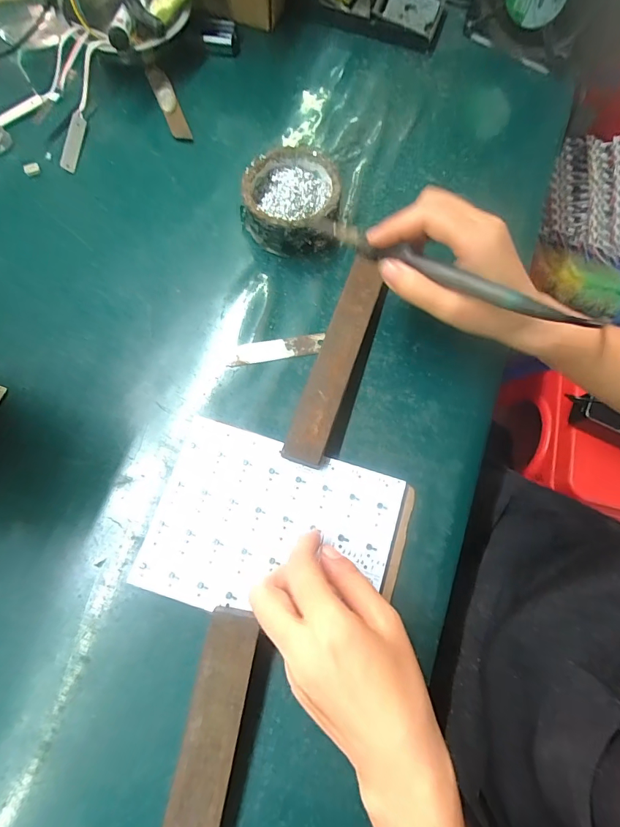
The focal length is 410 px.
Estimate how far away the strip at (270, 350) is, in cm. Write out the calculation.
Opposite edges: (228, 357), (322, 343)
True size ≈ 8.1 cm
Size in the image = √((322 − 228)² + (357 − 343)²) = 95 px
Depth = focal length × true size ÷ size in the image = 410 × 8.1 ÷ 95 = 35.0 cm
